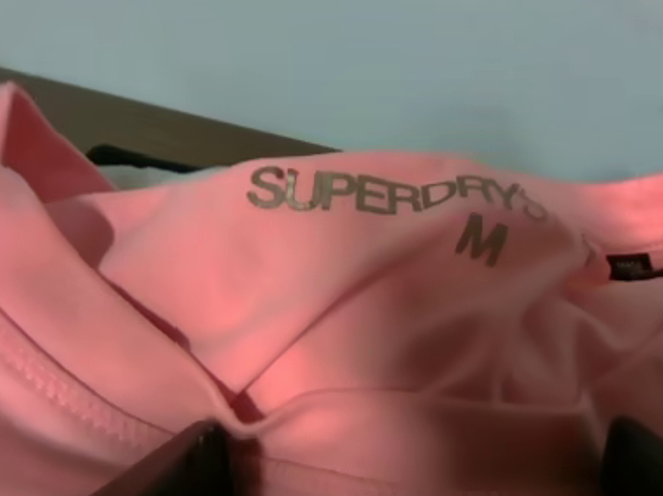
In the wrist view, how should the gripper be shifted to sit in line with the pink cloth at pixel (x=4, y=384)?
About 72 millimetres left and 5 millimetres up.
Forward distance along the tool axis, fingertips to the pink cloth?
10 millimetres in the pointing direction.
